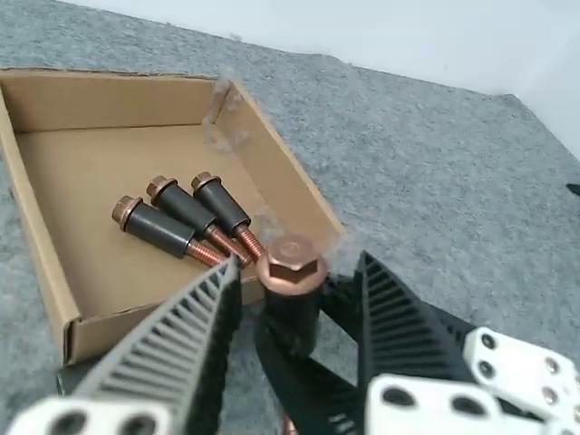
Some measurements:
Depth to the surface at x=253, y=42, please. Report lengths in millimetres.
The depth is 499 millimetres.
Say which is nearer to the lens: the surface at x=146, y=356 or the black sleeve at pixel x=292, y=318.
The closer one is the surface at x=146, y=356.
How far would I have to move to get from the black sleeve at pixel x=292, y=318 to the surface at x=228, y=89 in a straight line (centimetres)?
The distance is about 25.7 centimetres.
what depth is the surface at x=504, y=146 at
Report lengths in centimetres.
I'd estimate 58.2 centimetres.
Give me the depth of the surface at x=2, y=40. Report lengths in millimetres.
Somewhere near 349 millimetres.
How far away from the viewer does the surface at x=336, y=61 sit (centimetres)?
55.1 centimetres, roughly.
